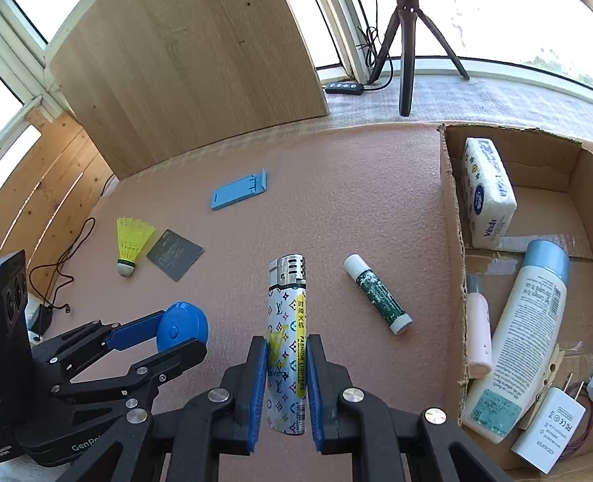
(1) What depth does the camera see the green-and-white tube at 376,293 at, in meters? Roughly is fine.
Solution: Depth: 0.18 meters.
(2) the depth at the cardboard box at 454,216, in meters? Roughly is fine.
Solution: I'd estimate 0.15 meters.
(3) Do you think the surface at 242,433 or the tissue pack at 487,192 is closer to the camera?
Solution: The surface at 242,433 is closer.
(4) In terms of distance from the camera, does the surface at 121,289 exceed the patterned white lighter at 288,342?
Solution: yes
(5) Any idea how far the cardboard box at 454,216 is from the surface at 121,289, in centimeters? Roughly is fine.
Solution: About 40 centimeters, straight-line.
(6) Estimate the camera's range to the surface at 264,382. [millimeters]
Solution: Somewhere near 91 millimeters.
